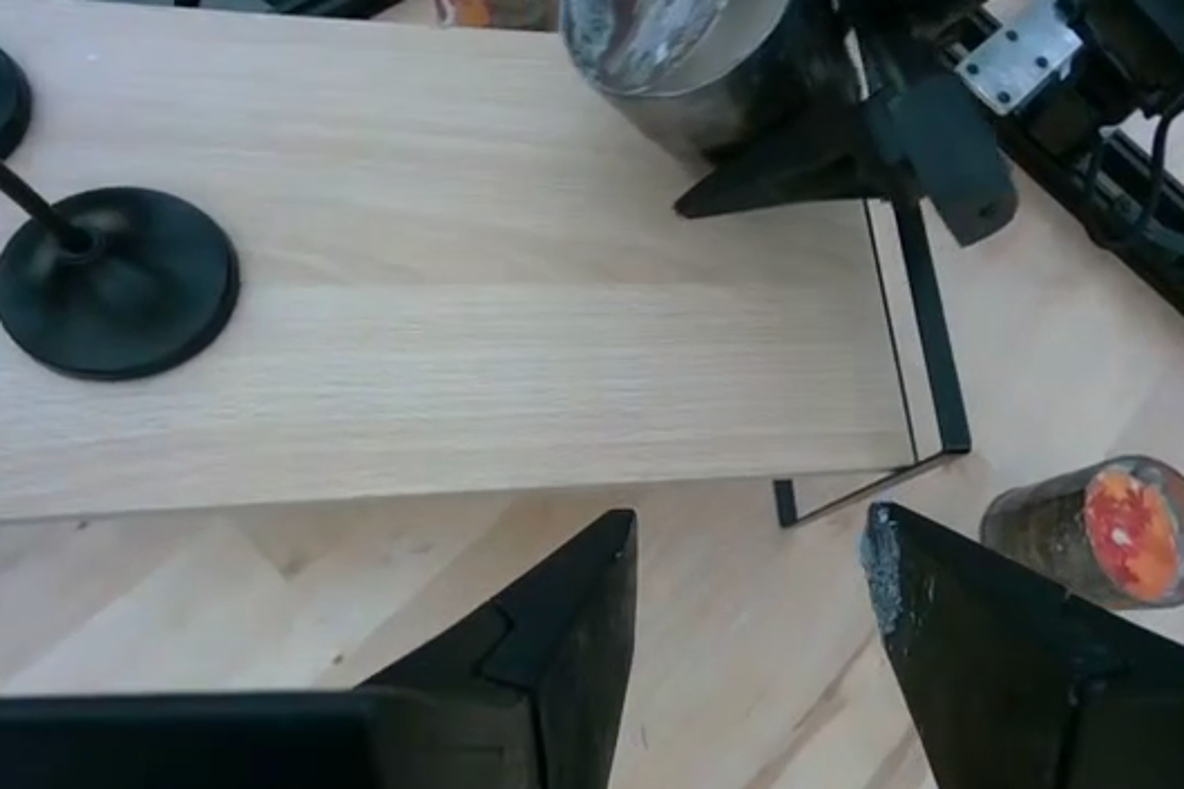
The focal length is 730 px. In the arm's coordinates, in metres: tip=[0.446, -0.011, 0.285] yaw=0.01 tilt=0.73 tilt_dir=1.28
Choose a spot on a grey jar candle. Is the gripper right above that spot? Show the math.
Grey jar candle: pixel (664, 50)
Spot straight below the gripper: (602, 604)
Error right in the image ≈ 0.002 m
Error up in the image ≈ 0.157 m
Image right, in the arm's axes = (cos(yaw), sin(yaw)) = (cos(0.01), sin(0.01)) = (1.000, 0.010)
Image up, in the arm's axes = (-sin(yaw), cos(yaw)) = (-0.010, 1.000)
Move = error right × image right + error up × image up = 0.002 × (1.000, 0.010) + 0.157 × (-0.010, 1.000) = (0.000, 0.157) m
Target = tip + move = (0.446, -0.011) + (0.000, 0.157) = (0.446, 0.146) m
Distance to move = √(0.000² + 0.157²) = 0.157 m
Lined up (within 0.02 m)? 0.157 ≥ 0.02, so no
